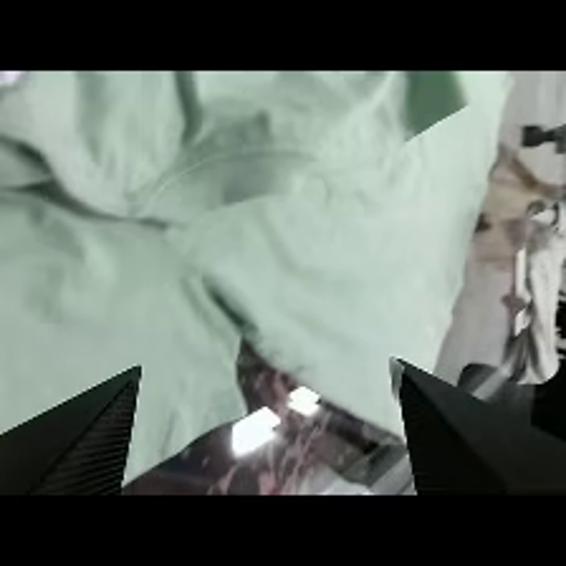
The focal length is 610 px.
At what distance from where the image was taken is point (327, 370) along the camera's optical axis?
1.701 ft

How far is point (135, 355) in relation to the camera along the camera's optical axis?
332 millimetres

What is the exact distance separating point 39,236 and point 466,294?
2.179 feet

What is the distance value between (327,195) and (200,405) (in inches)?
7.33

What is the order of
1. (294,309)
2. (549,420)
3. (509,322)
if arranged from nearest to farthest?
(294,309)
(509,322)
(549,420)

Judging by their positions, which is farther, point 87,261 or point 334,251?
point 334,251

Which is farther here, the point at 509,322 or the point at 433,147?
the point at 509,322

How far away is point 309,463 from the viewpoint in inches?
21.34

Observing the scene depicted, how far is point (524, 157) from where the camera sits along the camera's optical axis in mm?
901

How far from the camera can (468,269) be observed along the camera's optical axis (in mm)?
805

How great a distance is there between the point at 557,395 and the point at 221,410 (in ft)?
6.273

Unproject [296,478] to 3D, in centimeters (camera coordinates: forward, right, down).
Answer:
(52.8, 2.9, 16.2)

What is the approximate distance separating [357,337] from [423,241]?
156 mm

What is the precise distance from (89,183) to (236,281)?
0.465ft

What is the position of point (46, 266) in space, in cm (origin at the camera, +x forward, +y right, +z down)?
(27.6, -9.9, -1.2)

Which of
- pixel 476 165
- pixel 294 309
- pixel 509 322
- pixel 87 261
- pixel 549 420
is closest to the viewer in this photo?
pixel 87 261

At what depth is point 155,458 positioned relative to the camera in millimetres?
365

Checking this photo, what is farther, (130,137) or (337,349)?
(337,349)

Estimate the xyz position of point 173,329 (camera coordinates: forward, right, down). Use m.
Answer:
(0.352, -0.053, 0.021)

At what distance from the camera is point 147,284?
32.9 cm

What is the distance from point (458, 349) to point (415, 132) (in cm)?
37.6

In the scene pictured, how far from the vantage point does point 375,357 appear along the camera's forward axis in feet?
1.944

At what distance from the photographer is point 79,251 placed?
11.30 inches
